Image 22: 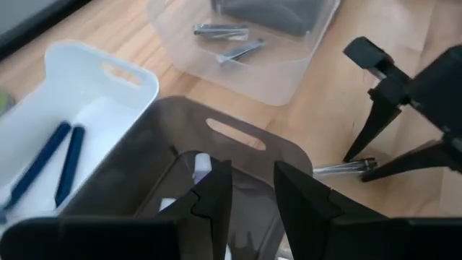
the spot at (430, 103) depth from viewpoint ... 0.159 m
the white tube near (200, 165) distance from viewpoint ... 0.232 m
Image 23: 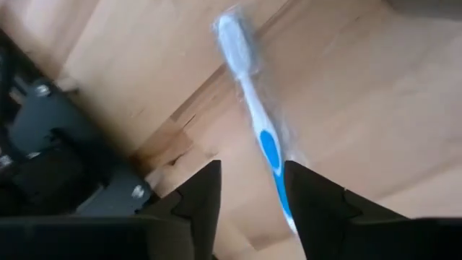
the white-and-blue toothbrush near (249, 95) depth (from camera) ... 0.158 m
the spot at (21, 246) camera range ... 0.035 m
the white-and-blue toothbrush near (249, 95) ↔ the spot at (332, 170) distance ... 0.080 m
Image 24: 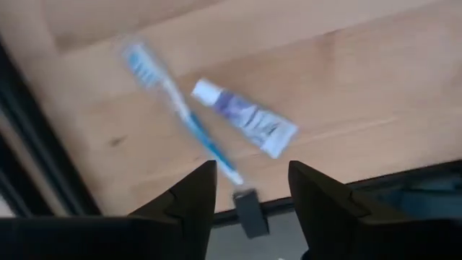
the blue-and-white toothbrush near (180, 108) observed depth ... 0.226 m
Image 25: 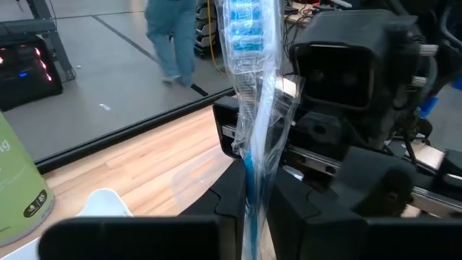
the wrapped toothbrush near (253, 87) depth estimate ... 0.095 m
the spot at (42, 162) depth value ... 0.409 m
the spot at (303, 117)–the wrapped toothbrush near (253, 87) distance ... 0.078 m
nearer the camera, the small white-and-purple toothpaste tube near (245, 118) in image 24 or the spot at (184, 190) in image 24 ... the spot at (184, 190) in image 24
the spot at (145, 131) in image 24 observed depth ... 0.236 m
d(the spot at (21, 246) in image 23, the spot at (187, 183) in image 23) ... 0.048 m
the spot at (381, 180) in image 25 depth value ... 0.110 m
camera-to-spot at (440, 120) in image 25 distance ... 2.382 m
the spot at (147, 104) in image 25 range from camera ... 2.159 m
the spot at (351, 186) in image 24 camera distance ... 0.254 m
